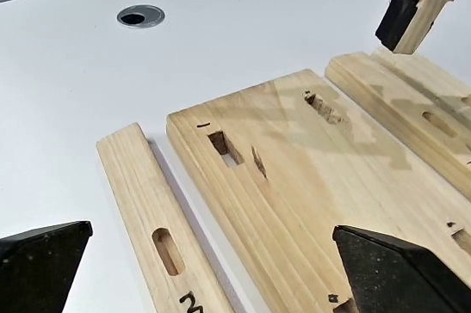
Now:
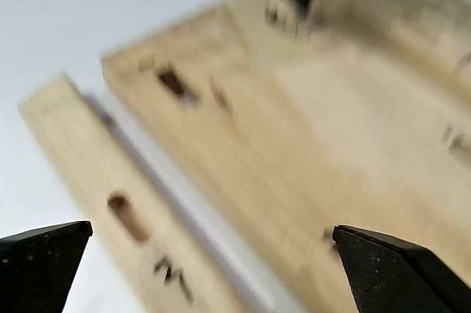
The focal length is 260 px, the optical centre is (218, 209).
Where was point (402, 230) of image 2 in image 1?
hidden
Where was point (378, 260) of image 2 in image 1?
on the gripper
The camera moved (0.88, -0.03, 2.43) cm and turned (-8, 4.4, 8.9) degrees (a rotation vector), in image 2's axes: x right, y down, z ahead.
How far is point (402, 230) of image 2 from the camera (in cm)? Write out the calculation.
In image 1: hidden, so can't triangulate
Estimated depth ≈ 13.0 cm
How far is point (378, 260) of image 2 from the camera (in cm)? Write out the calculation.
In image 1: it moves with the camera, so can't triangulate
Estimated depth ≈ 7.2 cm
